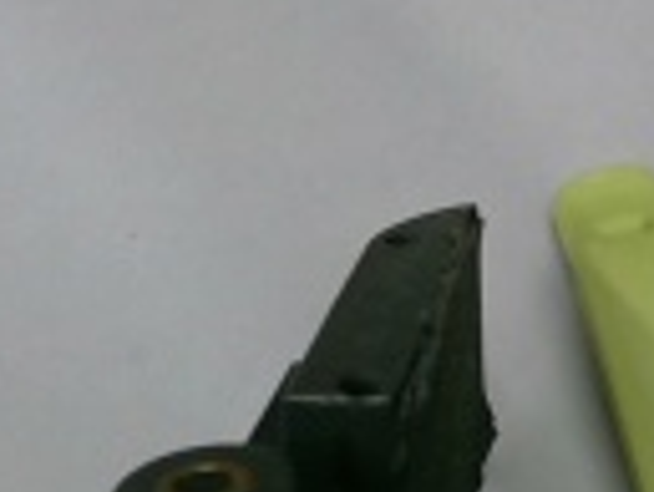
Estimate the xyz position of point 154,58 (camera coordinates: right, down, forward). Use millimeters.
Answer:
(-21, -24, 148)

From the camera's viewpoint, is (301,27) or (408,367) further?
(301,27)

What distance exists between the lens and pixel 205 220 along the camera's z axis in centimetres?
13.3

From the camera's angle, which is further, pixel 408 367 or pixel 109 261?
pixel 109 261

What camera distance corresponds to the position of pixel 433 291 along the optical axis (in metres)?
0.080

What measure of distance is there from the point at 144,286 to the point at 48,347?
0.012m

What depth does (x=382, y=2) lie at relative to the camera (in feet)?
0.472

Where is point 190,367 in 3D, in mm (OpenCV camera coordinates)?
(-14, 13, 124)

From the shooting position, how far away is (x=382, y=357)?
0.072 m

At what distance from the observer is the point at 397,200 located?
128mm

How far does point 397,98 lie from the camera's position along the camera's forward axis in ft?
0.444

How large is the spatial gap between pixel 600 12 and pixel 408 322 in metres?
0.073

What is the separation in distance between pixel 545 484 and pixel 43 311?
0.060 meters

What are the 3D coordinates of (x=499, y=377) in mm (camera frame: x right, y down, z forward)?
(18, 14, 114)

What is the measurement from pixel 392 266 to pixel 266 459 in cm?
2.1

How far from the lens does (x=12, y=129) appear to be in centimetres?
14.7

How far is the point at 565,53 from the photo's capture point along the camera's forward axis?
0.132m

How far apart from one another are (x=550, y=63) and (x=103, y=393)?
0.205 feet

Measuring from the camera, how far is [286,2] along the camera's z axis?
14.8cm

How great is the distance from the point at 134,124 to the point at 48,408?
0.119 feet

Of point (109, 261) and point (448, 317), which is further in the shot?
point (109, 261)
